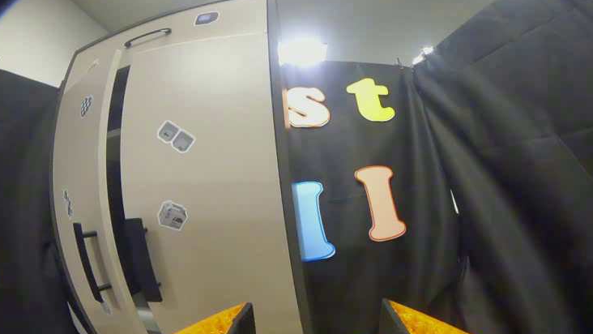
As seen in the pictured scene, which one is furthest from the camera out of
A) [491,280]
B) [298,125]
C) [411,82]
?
[411,82]

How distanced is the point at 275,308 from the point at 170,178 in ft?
0.89

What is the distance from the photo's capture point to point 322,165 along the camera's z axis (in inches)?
36.71

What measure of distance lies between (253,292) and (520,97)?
3.002 ft

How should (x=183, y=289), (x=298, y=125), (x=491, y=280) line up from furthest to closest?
(x=298, y=125), (x=491, y=280), (x=183, y=289)

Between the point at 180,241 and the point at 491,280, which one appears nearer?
the point at 180,241

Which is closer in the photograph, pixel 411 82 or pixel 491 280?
pixel 491 280

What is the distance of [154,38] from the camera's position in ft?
1.27

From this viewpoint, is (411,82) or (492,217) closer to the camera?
(492,217)

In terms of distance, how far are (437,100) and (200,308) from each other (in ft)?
3.87

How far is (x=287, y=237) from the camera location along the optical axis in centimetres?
35.5

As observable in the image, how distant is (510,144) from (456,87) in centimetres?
38.1

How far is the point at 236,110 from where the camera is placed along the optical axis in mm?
362

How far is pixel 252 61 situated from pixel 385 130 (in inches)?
31.79

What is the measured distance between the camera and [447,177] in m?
0.94

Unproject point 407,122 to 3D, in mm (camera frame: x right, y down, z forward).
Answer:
(499, -246, 1090)

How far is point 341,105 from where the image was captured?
1073 mm

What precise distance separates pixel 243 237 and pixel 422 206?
835 millimetres

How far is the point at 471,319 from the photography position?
642mm

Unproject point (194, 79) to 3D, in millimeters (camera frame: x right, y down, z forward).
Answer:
(-160, -159, 359)

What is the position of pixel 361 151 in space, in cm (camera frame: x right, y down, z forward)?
(25.4, -7.4, 98.7)

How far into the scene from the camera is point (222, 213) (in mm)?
342

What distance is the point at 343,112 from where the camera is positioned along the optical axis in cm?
105.9
